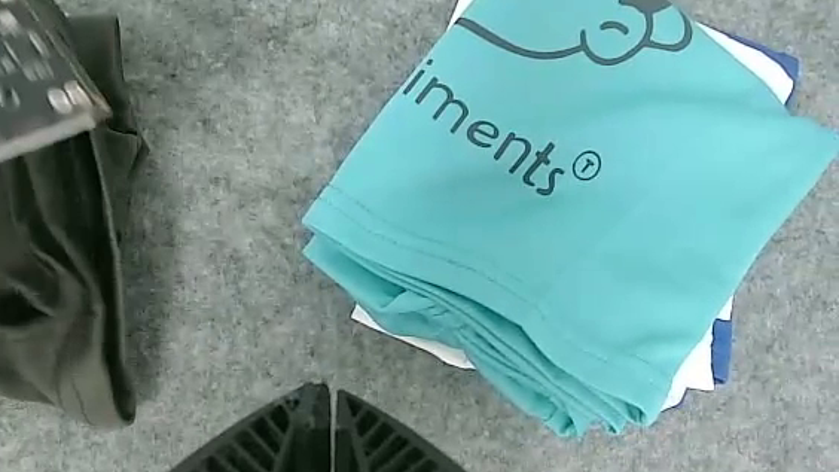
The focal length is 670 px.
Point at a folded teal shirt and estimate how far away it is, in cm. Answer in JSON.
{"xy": [586, 206], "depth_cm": 25.4}
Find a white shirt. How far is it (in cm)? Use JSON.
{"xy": [444, 353], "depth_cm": 26.4}
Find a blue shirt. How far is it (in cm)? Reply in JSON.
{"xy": [789, 66], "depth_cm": 29.2}
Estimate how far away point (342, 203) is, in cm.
24.8
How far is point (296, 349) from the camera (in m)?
0.28
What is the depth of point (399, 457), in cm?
11.0
